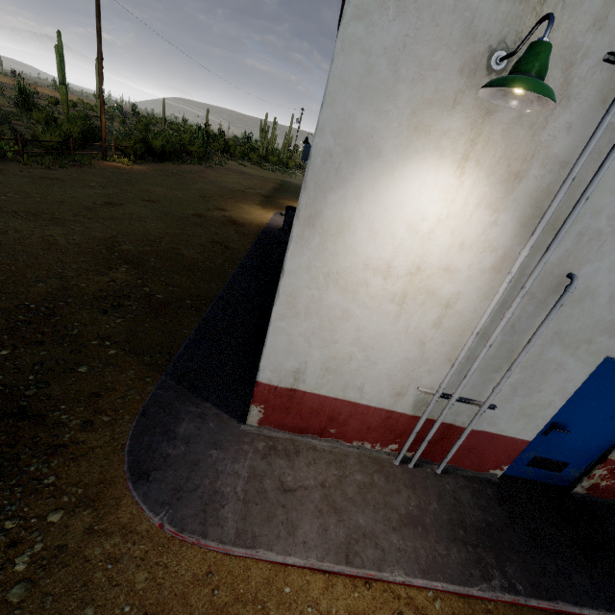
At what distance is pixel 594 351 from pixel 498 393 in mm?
1082

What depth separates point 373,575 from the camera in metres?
2.94

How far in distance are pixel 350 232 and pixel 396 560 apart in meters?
3.28

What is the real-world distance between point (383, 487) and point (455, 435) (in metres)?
1.14

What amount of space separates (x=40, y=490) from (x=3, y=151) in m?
14.9

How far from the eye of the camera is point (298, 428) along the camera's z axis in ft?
13.2

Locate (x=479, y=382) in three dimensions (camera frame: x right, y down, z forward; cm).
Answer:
(199, 88, 358)

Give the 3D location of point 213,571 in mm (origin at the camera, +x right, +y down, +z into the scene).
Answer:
(-817, 2300, 2682)

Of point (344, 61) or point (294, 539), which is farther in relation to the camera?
point (294, 539)

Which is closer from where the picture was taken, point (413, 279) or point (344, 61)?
point (344, 61)

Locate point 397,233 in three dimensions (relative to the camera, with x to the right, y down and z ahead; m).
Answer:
(0.82, -0.68, 2.81)

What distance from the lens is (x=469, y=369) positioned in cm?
337

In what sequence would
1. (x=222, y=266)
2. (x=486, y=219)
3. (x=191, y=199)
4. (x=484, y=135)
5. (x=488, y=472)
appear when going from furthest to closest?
(x=191, y=199) → (x=222, y=266) → (x=488, y=472) → (x=486, y=219) → (x=484, y=135)

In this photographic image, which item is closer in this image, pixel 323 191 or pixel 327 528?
pixel 323 191

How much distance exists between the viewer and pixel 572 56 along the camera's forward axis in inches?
86.3

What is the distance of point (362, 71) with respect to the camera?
7.45 feet

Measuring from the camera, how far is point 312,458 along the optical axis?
12.6 feet

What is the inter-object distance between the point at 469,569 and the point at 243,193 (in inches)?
702

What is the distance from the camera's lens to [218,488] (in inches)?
128

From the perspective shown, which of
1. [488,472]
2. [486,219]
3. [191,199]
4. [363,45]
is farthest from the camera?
[191,199]

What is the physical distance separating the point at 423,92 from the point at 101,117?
65.6ft

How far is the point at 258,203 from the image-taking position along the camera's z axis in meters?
16.3

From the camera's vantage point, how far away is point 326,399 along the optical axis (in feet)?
12.4
